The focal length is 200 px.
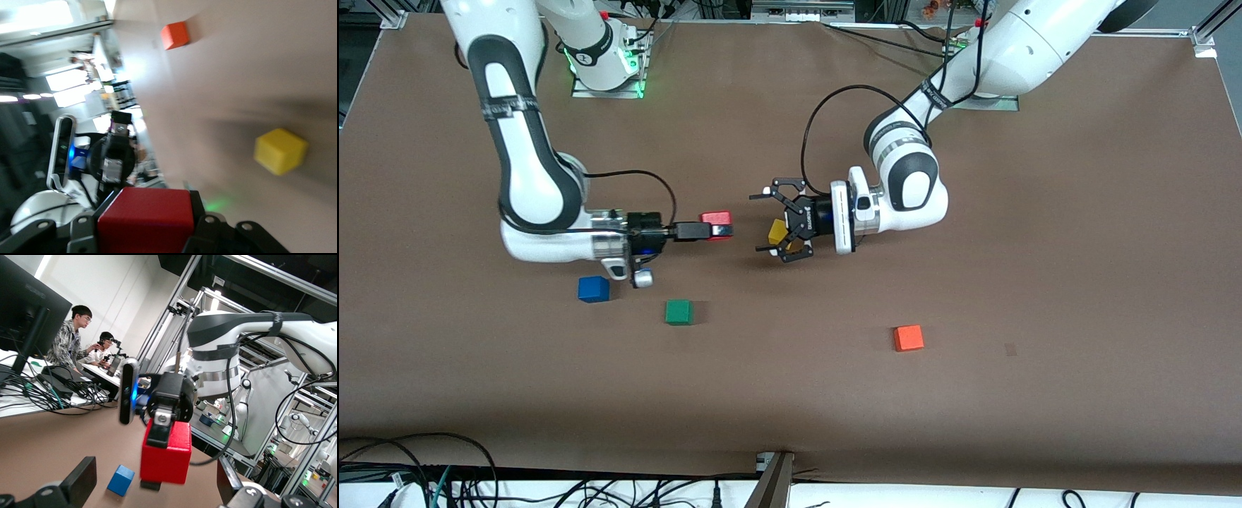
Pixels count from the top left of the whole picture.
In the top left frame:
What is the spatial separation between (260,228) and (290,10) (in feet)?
0.924

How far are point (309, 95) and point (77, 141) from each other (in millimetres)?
389

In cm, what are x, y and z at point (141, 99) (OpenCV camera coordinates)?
(-18.1, -17.2, 127.7)

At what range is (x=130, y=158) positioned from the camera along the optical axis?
0.339 metres

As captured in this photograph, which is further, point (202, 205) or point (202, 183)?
point (202, 183)

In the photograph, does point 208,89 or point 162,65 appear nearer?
point 208,89

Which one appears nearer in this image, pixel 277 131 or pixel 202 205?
pixel 202 205

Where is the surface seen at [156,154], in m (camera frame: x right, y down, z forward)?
(-0.090, 0.191, 1.397)

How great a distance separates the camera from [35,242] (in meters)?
0.096

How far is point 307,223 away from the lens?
36.1cm

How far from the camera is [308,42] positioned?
0.842ft

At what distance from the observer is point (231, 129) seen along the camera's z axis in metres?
0.482

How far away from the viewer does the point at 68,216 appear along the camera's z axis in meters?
0.514

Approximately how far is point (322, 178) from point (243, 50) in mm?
242

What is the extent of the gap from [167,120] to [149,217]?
80.4 centimetres

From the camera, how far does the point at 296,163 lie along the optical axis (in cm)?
32.2

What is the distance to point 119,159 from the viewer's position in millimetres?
327
